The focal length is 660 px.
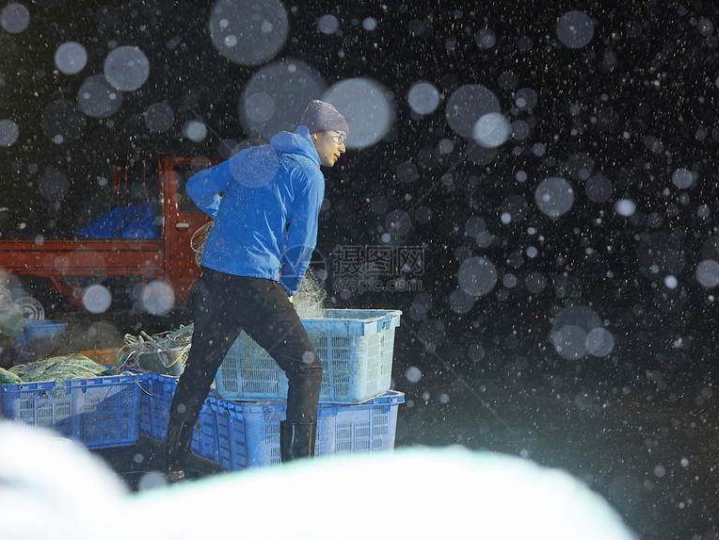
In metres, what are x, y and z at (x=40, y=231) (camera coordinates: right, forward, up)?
(-8.37, 17.19, 1.01)

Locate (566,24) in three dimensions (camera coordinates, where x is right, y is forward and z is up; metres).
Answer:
(3.49, 11.18, 4.14)

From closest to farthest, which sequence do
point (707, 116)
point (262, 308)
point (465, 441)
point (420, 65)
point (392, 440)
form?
point (262, 308)
point (392, 440)
point (465, 441)
point (707, 116)
point (420, 65)

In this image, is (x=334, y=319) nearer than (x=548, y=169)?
Yes

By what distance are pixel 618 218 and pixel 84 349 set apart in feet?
33.7

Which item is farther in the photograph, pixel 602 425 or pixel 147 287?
pixel 147 287

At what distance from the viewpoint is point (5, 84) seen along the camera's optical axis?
15999 mm

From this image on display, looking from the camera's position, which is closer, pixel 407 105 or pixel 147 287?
pixel 147 287

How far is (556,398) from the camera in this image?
20.0 feet

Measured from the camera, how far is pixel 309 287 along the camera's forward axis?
4.72m

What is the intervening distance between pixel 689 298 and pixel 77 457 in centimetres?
1147

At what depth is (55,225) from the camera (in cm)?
1718

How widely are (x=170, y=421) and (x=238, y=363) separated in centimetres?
50

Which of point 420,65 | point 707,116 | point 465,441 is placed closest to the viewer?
point 465,441

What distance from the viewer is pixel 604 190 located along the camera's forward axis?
12.9 meters

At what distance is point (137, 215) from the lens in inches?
381

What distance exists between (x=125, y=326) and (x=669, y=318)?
9027 millimetres

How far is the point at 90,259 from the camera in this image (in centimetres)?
875

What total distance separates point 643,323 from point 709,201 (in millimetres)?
2757

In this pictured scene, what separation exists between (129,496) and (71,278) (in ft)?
20.1

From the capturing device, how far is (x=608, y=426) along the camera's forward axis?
511 cm

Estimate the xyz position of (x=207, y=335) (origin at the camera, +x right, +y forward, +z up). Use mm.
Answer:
(-761, 3289, -325)

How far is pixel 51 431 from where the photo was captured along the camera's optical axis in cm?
413
